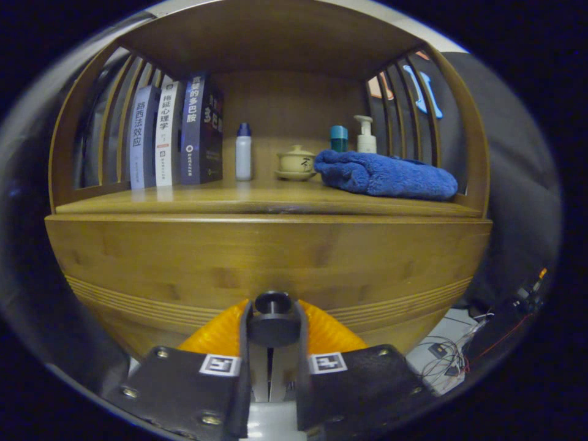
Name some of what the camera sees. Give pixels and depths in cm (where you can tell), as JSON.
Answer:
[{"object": "round dark knob", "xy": [272, 304]}, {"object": "pump bottle", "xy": [365, 135], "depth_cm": 39.1}, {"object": "folded blue towel", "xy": [386, 176], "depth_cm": 18.9}, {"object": "teal-capped bottle", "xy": [339, 138], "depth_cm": 37.7}, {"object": "lidded ceramic cup", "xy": [296, 162], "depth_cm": 35.8}, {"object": "countertop", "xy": [245, 198], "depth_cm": 14.2}]

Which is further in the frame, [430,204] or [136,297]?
[430,204]

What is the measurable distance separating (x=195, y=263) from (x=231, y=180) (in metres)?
0.268

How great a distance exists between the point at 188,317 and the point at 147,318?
5.2 centimetres

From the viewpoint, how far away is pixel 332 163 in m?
0.269

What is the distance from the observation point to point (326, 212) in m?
0.142

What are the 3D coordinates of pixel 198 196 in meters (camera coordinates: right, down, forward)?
(-0.078, -0.023, 0.151)

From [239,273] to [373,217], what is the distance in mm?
110

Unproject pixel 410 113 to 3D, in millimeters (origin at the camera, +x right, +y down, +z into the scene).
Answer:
(236, -241, 288)

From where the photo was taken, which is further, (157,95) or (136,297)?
(157,95)

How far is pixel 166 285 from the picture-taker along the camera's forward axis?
126 mm

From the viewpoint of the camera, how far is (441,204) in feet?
0.615

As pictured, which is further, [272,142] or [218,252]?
[272,142]

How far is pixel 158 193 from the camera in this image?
0.185 m

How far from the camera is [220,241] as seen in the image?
0.407 feet

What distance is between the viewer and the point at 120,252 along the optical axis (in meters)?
0.115

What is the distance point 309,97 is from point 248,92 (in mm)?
152

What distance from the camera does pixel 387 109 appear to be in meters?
0.362
